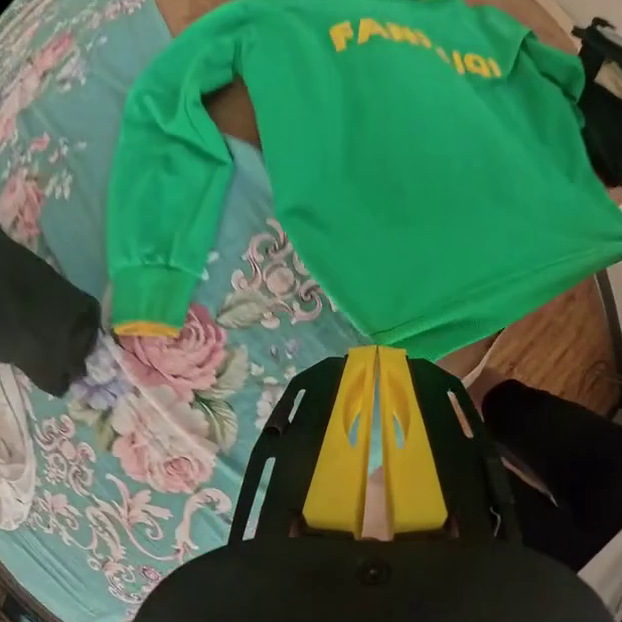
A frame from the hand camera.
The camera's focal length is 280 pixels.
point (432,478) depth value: 6.0 cm
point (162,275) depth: 31.1 cm
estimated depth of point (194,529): 33.0 cm
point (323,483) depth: 6.5 cm
